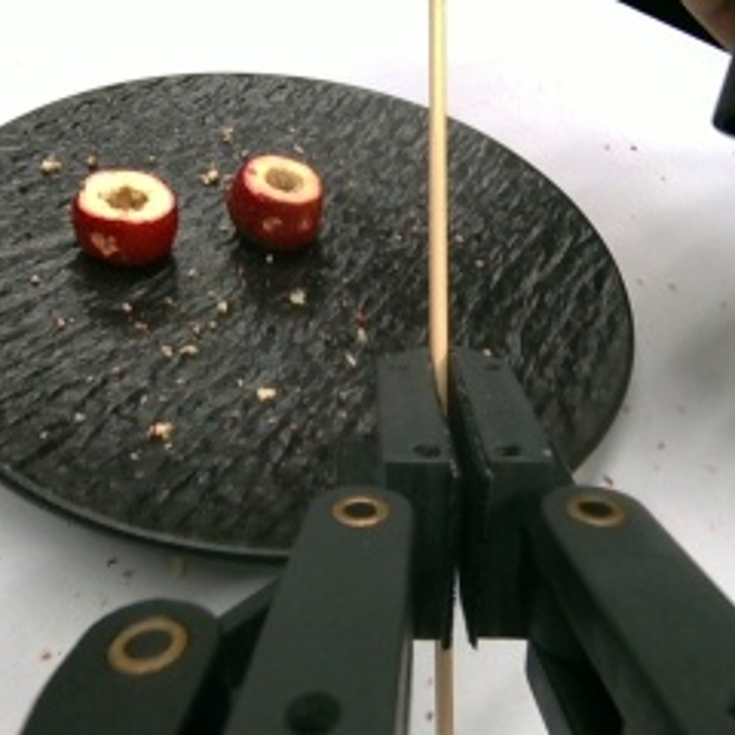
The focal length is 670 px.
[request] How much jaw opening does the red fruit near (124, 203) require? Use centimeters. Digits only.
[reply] 2.8
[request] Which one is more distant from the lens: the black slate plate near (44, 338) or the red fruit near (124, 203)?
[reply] red fruit
